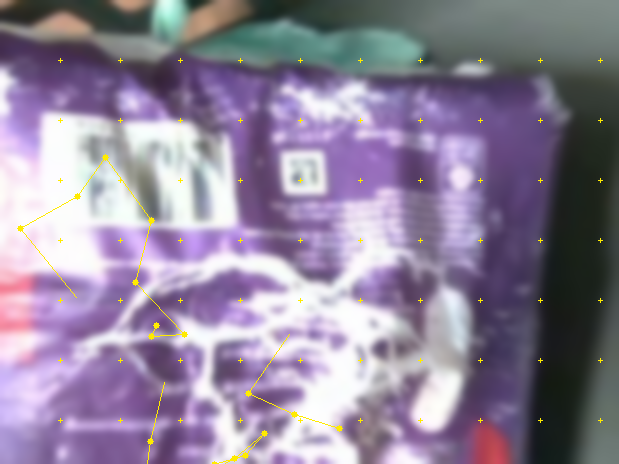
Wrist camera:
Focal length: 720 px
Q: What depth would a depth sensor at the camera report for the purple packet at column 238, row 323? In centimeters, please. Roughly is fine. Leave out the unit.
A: 14
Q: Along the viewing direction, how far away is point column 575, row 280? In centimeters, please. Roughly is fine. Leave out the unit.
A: 20
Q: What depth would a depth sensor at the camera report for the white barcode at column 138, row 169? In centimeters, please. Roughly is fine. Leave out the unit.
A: 13
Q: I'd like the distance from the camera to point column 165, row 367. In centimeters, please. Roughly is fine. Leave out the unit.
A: 14
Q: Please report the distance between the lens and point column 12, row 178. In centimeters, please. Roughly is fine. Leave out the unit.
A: 13
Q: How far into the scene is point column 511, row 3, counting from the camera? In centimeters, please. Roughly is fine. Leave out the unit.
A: 20
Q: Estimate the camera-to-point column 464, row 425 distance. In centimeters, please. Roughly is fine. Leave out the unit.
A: 14
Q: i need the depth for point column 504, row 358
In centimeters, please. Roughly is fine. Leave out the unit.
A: 14
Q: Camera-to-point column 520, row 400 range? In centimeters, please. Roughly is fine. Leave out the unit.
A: 15
